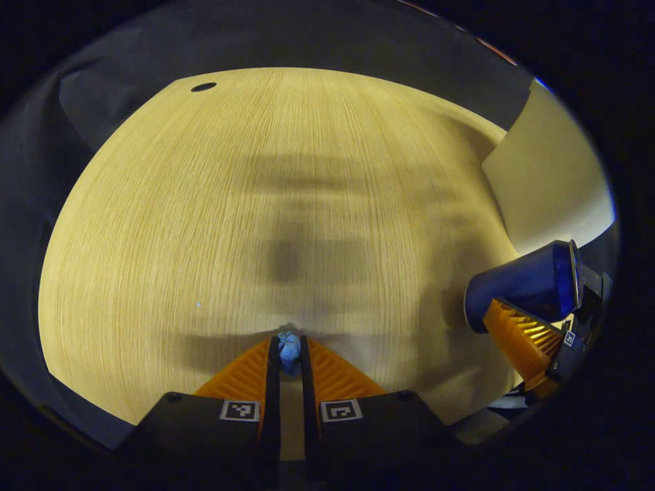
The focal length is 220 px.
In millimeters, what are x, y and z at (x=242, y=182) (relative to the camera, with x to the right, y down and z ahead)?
(-83, -73, 199)

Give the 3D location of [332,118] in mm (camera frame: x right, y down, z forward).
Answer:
(17, -209, 271)

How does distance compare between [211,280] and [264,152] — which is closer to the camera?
[211,280]

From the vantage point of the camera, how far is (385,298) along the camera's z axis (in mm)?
183

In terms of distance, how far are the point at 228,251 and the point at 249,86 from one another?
0.373m

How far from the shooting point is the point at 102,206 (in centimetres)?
15.6

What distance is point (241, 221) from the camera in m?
0.182

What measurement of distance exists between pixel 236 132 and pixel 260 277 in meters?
0.215

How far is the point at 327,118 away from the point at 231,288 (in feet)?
0.931

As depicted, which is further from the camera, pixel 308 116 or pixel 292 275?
pixel 308 116

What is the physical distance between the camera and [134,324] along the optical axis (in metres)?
0.125

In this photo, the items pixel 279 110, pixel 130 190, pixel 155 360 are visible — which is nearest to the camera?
pixel 155 360

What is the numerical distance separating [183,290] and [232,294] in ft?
0.144

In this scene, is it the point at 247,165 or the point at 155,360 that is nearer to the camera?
the point at 155,360

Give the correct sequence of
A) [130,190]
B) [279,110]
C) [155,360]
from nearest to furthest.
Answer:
[155,360], [130,190], [279,110]

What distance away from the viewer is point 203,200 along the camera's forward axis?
183 mm

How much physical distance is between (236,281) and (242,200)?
3.44 inches

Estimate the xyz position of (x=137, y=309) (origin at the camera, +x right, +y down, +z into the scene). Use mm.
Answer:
(-166, 66, 132)

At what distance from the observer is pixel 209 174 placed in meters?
0.197

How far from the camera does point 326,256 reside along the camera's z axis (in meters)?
0.186

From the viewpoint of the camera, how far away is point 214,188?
191 millimetres

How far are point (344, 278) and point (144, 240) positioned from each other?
194 mm

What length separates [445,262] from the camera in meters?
0.209
